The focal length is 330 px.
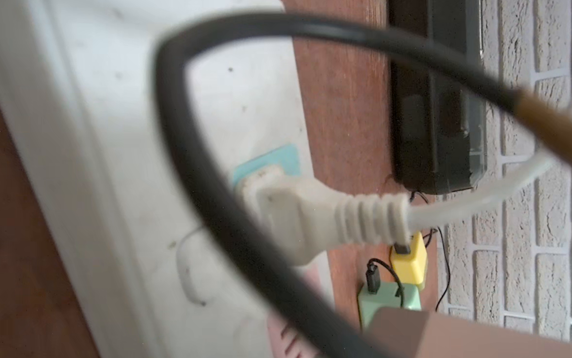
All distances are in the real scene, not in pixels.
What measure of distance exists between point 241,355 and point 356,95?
18.6 centimetres

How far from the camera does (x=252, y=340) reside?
88mm

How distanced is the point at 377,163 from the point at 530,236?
1.653 feet

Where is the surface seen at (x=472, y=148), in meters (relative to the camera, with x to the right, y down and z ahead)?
(0.174, -0.026, 0.305)

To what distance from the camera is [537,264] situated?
587 mm

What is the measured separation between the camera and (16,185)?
0.224ft

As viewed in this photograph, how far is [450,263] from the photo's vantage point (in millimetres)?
670

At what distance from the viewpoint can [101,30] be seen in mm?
62

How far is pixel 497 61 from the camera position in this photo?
0.59 metres

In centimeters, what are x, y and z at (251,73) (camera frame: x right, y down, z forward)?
(-1.0, -2.7, 9.4)

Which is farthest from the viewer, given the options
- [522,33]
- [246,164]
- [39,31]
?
[522,33]

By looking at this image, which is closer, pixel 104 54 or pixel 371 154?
pixel 104 54

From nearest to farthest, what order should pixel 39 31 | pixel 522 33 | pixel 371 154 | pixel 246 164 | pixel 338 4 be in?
pixel 39 31 → pixel 246 164 → pixel 338 4 → pixel 371 154 → pixel 522 33

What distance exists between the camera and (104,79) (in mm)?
62

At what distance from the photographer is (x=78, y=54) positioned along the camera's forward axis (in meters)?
0.06

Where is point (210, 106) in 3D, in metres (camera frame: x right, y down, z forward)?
(-0.018, -0.016, 0.081)

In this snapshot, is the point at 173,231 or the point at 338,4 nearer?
the point at 173,231

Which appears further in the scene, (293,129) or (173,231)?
(293,129)

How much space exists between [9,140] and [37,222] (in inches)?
0.66

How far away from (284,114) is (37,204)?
68 mm

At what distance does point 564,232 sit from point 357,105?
0.56 metres

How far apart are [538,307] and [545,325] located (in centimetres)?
3.5

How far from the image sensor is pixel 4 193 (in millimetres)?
66
